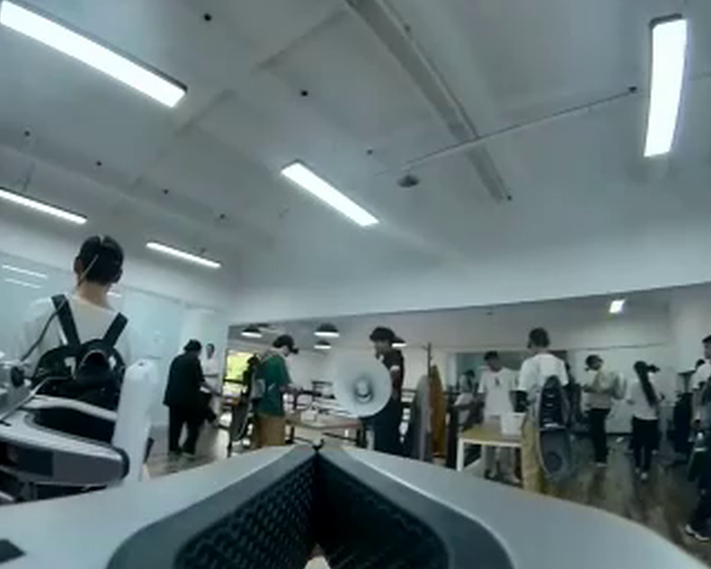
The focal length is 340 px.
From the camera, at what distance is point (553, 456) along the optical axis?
247.4 centimetres

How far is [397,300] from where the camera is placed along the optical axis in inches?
171.39

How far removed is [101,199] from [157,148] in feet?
6.711

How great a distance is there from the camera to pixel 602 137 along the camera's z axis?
262.3cm

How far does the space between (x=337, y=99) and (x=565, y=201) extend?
2580 mm

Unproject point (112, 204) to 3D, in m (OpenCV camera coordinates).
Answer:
(-3.930, -1.326, 4.612)

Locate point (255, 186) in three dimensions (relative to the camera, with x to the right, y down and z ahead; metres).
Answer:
(-1.330, -1.323, 4.293)

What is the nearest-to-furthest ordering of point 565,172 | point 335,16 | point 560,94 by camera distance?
point 335,16, point 560,94, point 565,172

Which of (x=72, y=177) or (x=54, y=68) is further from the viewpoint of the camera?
(x=72, y=177)

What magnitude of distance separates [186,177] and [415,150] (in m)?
2.990

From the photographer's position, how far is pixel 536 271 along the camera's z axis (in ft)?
11.111

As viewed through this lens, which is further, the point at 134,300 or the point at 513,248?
the point at 134,300

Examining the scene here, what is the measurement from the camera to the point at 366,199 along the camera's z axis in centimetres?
438.1

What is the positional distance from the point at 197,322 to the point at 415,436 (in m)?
4.408

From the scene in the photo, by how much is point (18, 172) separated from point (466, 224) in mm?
6450

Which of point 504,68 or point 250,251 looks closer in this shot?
point 504,68

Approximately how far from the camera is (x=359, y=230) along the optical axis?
496.8cm

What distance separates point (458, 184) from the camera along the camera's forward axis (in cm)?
379.3

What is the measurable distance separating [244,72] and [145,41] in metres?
0.867

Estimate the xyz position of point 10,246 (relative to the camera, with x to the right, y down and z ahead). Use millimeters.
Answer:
(-5104, -574, 3537)

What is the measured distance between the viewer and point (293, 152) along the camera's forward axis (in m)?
3.581

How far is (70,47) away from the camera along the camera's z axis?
4.051 ft

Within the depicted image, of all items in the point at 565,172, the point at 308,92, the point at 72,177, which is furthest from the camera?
the point at 72,177
